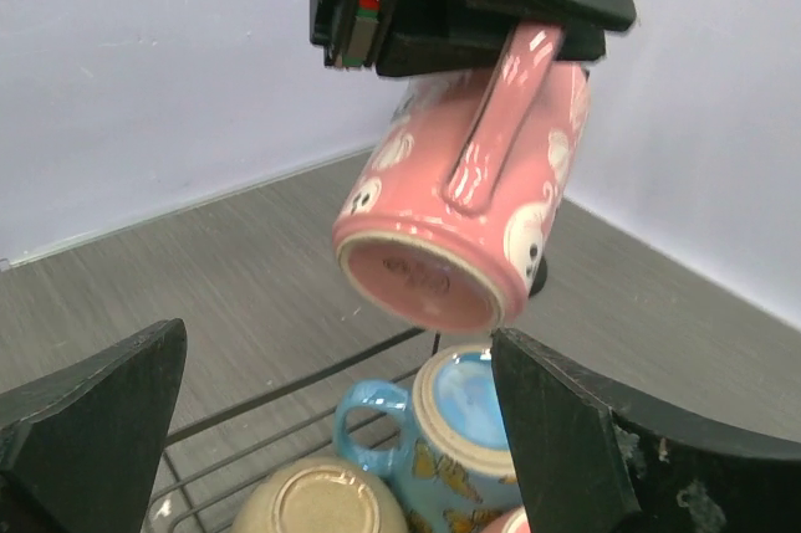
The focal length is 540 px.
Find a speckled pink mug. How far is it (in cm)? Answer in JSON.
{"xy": [442, 225], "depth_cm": 17.9}
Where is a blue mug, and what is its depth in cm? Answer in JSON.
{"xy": [445, 469], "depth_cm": 27.7}
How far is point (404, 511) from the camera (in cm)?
33.4
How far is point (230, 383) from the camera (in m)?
0.455
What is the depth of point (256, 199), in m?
0.665
